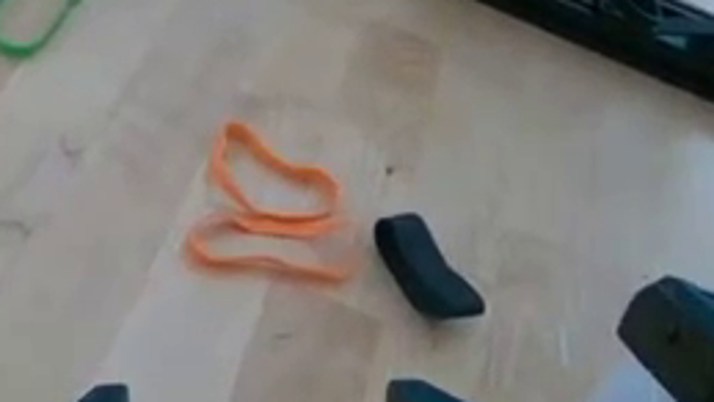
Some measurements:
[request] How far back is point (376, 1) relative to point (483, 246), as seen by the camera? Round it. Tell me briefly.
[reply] by 11 cm
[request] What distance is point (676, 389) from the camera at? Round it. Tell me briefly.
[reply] It's 22 cm away.
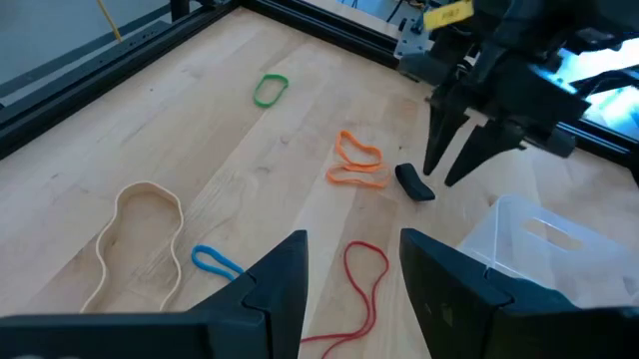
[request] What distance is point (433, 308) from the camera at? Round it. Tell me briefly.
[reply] It's 8 cm away.
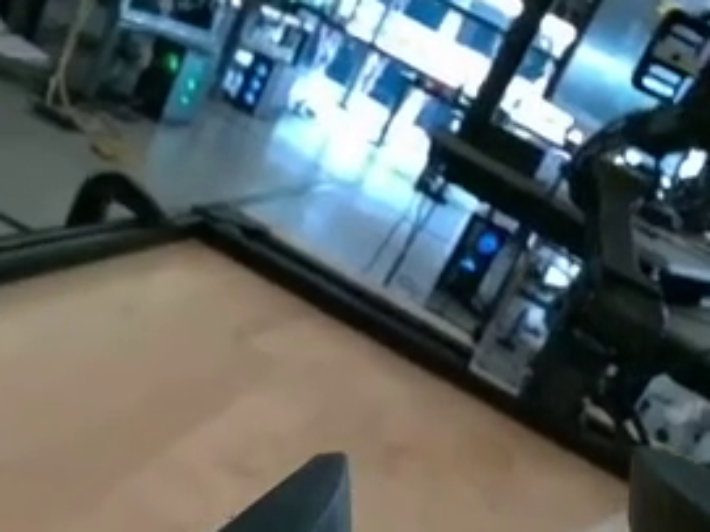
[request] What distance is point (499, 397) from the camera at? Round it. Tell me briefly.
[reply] It's 75 cm away.
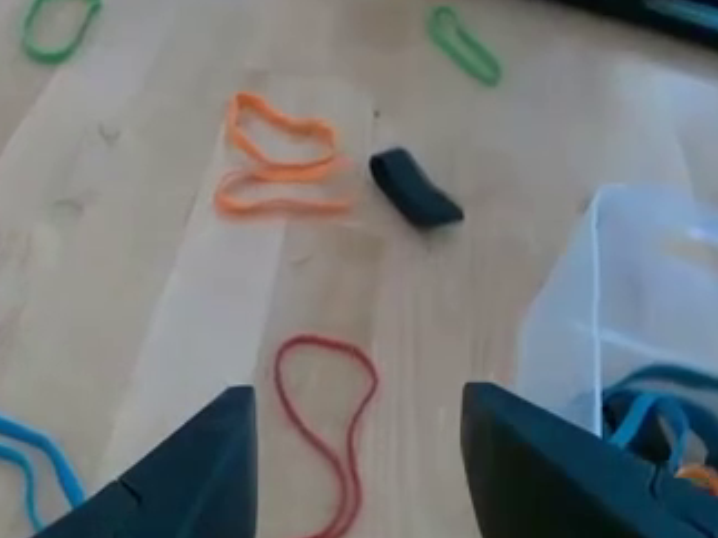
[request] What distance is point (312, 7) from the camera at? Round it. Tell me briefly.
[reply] It's 47 cm away.
